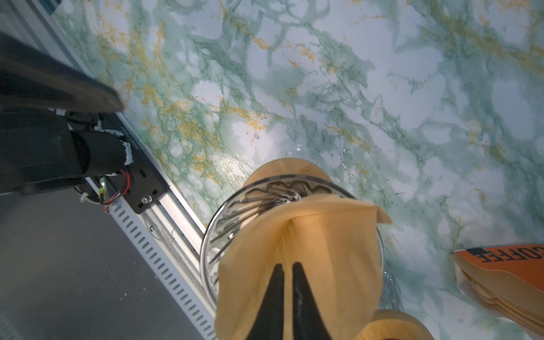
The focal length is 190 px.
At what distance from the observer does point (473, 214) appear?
0.273 metres

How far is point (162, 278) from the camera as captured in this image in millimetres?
337

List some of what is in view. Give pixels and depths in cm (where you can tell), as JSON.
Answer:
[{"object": "coffee filter", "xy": [323, 241]}, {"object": "dripper", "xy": [235, 212], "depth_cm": 11.8}]

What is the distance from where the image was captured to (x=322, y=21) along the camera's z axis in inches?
10.60

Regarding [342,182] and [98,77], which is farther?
[98,77]

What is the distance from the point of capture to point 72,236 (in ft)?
1.132

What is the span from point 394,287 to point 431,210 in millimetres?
126

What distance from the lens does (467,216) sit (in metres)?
0.275

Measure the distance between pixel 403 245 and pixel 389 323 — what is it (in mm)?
127

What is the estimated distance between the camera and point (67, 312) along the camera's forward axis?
361 mm

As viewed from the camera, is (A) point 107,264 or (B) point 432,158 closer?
(B) point 432,158

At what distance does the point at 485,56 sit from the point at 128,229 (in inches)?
23.73

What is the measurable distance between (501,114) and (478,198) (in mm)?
113

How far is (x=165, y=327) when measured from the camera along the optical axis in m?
0.345

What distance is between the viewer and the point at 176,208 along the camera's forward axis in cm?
32.3

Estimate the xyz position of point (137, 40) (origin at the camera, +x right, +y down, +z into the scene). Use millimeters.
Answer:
(-240, -186, 300)

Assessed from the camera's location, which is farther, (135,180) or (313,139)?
(135,180)

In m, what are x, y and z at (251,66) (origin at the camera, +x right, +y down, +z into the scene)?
(-0.055, -0.141, 0.286)
